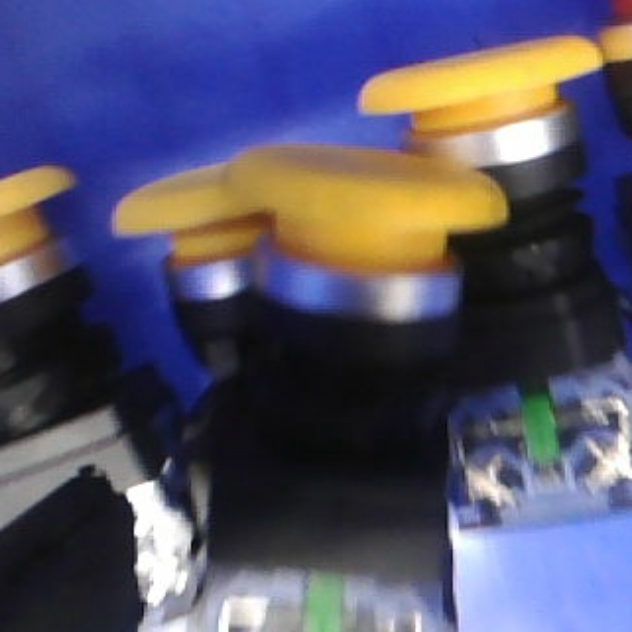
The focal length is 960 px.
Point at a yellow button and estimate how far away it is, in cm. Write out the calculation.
Position in the image: (487, 89)
Endpoints: (369, 113), (602, 64)
Span in the image = sqrt((602 - 369)^2 + (113 - 64)^2) = 238 px
Physical span: about 3.5 cm
Depth = focal length * physical span / span in the image = 960 * 3.5 / 238 = 14.1 cm
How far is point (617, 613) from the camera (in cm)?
18.6
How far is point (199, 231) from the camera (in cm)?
15.0
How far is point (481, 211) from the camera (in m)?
0.118
